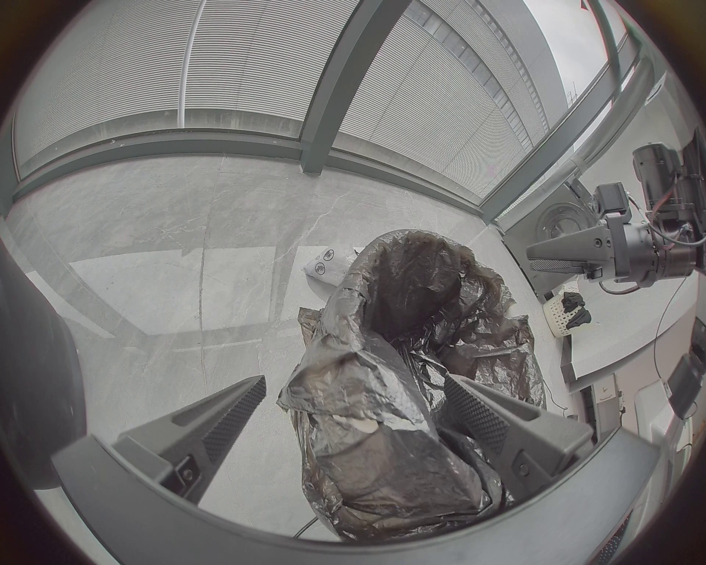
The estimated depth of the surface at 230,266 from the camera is 321 millimeters.
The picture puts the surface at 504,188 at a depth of 1124 millimeters.
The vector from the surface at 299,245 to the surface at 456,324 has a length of 349 millimeters.
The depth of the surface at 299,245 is 417 millimeters.
